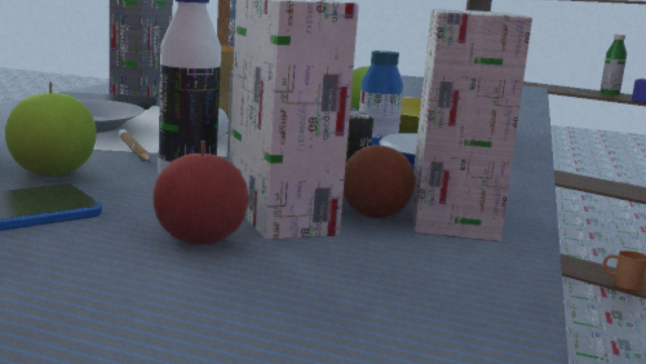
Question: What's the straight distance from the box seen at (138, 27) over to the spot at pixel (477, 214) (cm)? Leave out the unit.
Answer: 66.0

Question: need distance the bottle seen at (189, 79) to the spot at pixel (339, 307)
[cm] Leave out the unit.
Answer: 28.9

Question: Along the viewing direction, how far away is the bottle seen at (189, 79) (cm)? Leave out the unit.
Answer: 61.8

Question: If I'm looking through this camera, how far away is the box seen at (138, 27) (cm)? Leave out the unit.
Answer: 102.5

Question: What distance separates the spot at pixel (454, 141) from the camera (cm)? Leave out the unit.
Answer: 53.0

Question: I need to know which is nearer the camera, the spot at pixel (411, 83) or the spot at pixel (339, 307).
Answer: spot at pixel (339, 307)

